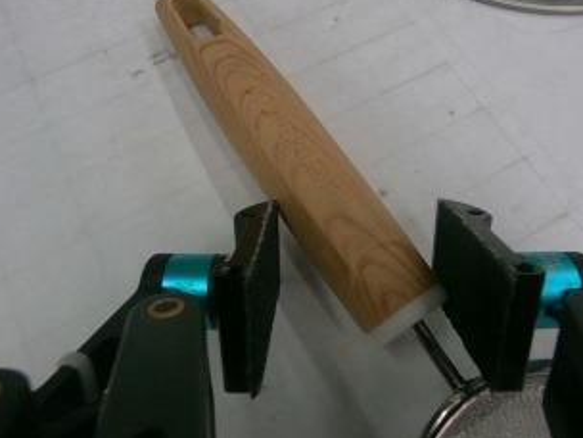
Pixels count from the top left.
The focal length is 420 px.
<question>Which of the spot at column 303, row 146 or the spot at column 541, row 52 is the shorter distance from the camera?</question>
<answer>The spot at column 303, row 146</answer>
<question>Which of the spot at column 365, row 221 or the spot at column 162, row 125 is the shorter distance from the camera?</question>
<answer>The spot at column 365, row 221</answer>
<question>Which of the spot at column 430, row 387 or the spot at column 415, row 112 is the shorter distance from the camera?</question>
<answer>The spot at column 430, row 387</answer>
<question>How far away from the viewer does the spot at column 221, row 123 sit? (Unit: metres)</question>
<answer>About 0.118 m</answer>
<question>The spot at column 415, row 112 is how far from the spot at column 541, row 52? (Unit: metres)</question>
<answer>About 0.049 m</answer>
